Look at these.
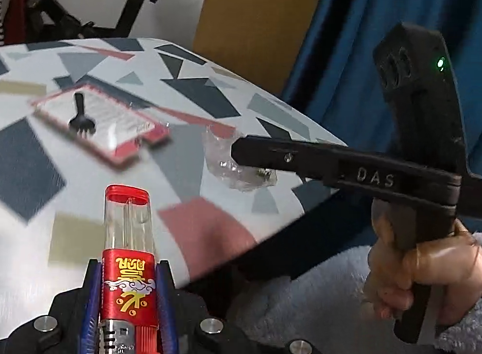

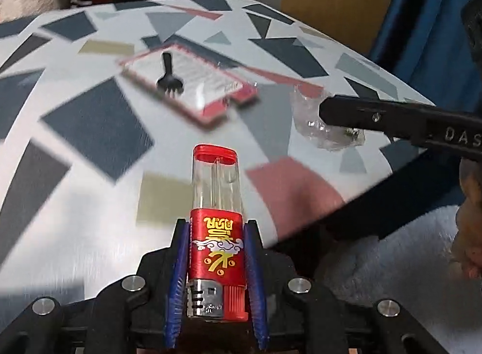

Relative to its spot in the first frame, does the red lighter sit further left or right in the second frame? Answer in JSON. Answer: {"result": "right"}
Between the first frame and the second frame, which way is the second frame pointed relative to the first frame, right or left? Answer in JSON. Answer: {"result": "left"}
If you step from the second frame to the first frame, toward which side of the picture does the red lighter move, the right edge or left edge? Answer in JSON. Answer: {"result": "left edge"}
